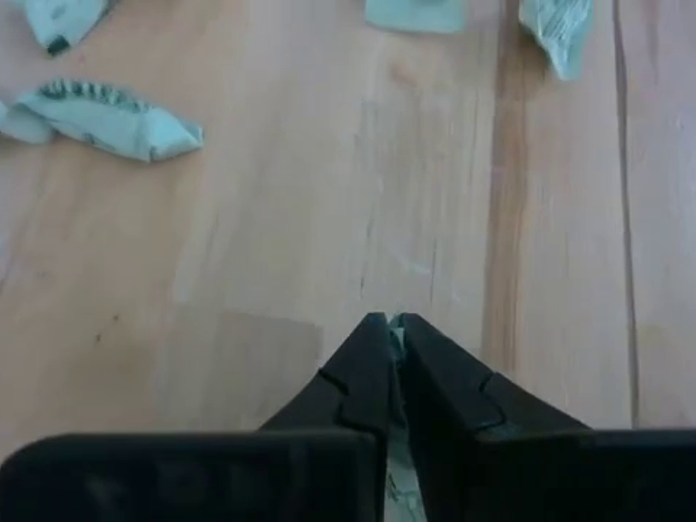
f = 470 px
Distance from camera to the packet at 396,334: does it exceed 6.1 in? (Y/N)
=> N
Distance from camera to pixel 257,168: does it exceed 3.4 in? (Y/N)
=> Y
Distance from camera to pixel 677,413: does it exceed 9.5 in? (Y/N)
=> N
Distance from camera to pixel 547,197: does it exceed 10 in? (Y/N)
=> N
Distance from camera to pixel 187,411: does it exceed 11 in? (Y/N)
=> N
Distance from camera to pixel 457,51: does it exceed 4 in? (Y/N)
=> Y
